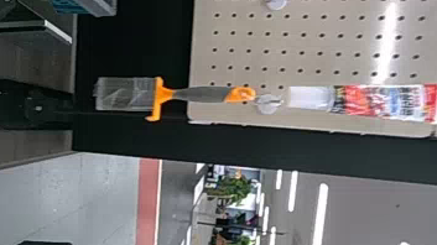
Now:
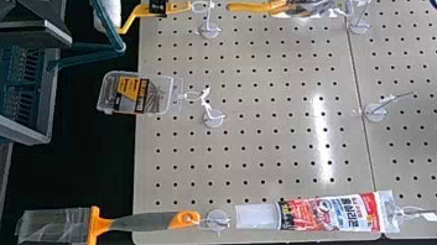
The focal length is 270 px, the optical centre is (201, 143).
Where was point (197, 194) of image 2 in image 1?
[251, 79]
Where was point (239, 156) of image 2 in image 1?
[298, 43]
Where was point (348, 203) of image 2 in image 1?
[407, 92]
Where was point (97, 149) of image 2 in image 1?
[155, 29]
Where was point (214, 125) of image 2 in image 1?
[276, 8]
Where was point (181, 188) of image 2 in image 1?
[235, 71]
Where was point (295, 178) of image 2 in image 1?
[353, 71]
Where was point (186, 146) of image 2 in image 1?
[244, 29]
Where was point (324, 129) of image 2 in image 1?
[401, 17]
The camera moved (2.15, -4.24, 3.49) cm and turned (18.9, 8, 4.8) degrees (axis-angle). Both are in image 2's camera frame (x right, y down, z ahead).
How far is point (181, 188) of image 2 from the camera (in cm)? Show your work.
Same point in image 1: (235, 71)
Lens distortion: small
Without the rotation = (235, 71) rotated by (-18.9, -8, -4.8) degrees = (194, 161)
Parallax in y = 161 - 188 = -27 px
Pixels from centre = 161 - 143 = 18 px
Depth = (focal length * move down - pixels from centre * move ahead) / parallax = (270 * (-4.24) - 18 * 3.49) / (-27) = (-1144.8 - 62.82) / (-27) = -1207.62 / (-27) = 44.7 cm
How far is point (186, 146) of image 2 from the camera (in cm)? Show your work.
Same point in image 1: (244, 29)
Lens distortion: small
Without the rotation = (244, 29) rotated by (-18.9, -8, -4.8) degrees = (199, 123)
Parallax in y = 123 - 146 = -23 px
Pixels from centre = 123 - 143 = -20 px
Depth = (focal length * move down - pixels from centre * move ahead) / parallax = (270 * (-4.24) - (-20) * 3.49) / (-23) = (-1144.8 - (-69.8)) / (-23) = -1075 / (-23) = 46.7 cm
